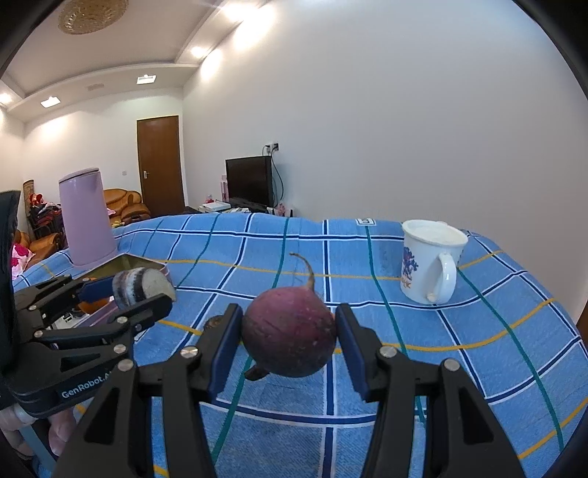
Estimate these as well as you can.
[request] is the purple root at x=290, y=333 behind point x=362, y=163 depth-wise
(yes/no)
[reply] No.
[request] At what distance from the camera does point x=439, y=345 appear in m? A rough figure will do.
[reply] Approximately 0.19 m.
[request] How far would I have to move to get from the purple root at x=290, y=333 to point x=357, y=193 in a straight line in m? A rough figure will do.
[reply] Approximately 1.43 m.
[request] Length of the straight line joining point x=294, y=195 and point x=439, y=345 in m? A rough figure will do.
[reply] Approximately 1.75 m.
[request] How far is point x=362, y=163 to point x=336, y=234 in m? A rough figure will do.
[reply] Approximately 1.11 m.
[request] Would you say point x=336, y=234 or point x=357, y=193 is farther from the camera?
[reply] Point x=357, y=193.
